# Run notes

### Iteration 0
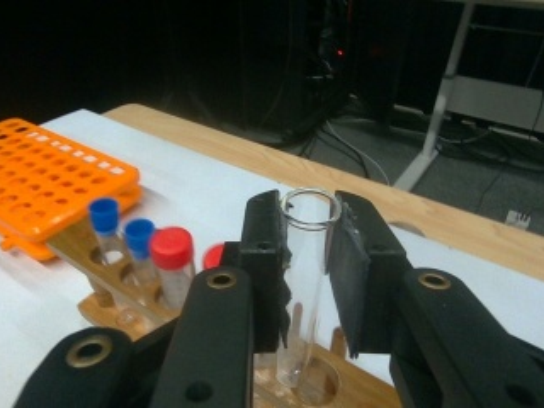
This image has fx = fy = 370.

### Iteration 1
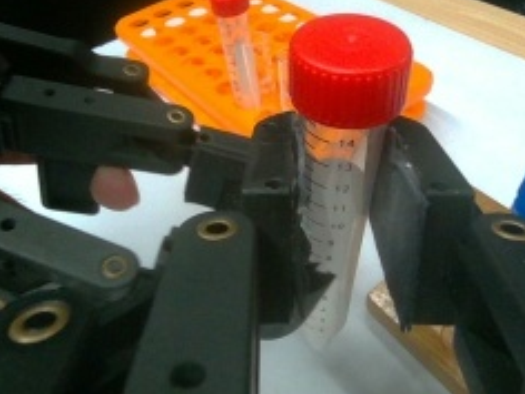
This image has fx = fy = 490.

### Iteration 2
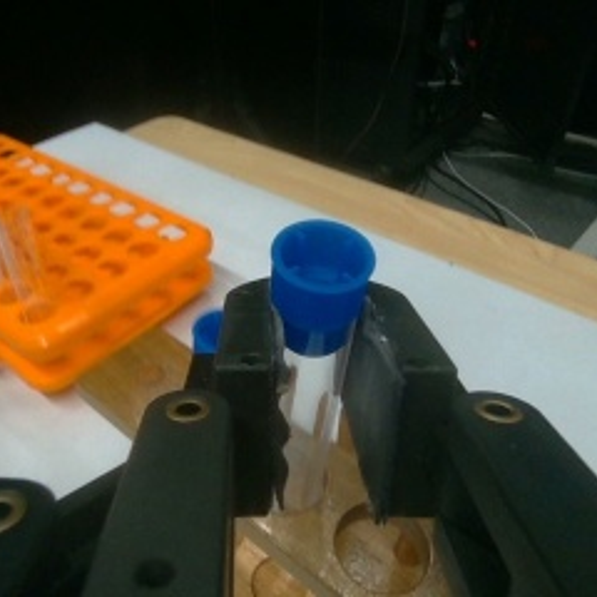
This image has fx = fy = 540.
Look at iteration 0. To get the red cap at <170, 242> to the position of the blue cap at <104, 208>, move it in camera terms 0.048 m left, 0.016 m up and 0.036 m forward.
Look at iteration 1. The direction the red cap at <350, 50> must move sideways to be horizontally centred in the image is left.
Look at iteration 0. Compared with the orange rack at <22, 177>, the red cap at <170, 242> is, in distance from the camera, closer.
